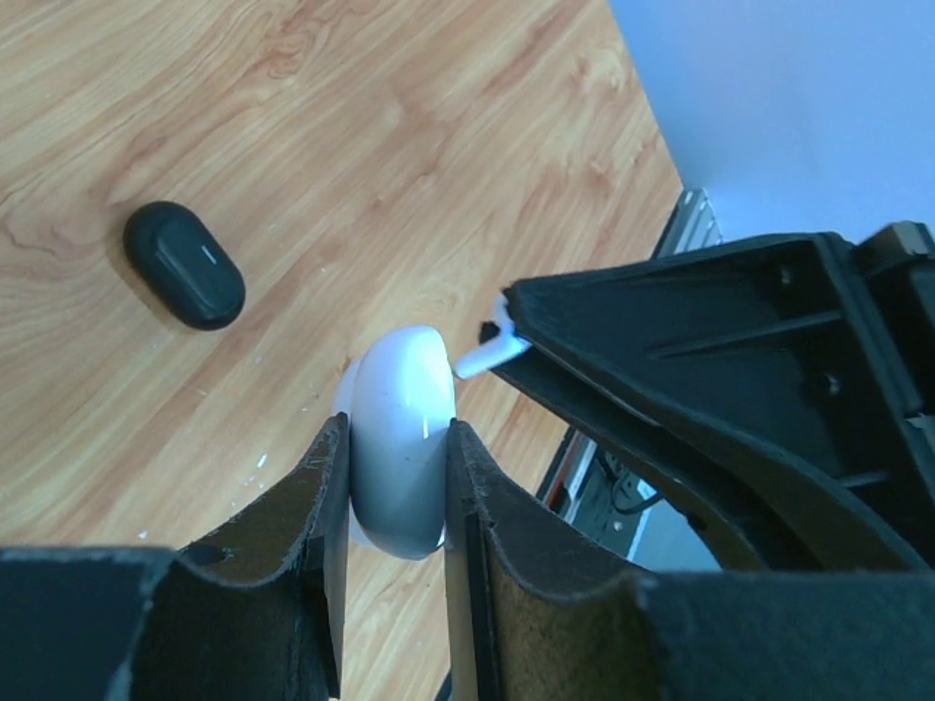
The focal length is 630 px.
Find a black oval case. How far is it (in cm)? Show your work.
Position in the image: (178, 259)
Opposite edges: (140, 209), (228, 322)
Span in pixels = sqrt((228 - 140)^2 + (322 - 209)^2) = 143 px
True span ≈ 6.5 cm
Depth = focal length * true span / span in pixels = 630 * 6.5 / 143 = 28.6 cm
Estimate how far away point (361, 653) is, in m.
0.380
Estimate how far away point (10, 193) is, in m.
0.265
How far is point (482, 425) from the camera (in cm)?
46.9
